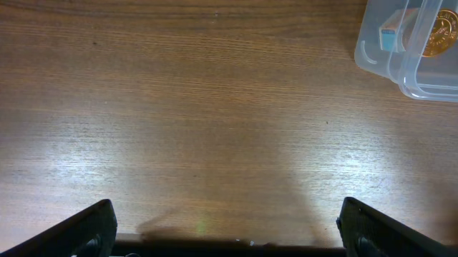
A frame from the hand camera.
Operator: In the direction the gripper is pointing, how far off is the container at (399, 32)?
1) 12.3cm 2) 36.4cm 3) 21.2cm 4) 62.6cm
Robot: 1
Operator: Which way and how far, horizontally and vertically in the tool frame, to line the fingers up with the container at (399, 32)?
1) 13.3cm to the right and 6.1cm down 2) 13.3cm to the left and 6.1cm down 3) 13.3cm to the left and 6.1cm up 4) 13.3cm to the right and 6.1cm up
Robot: 4
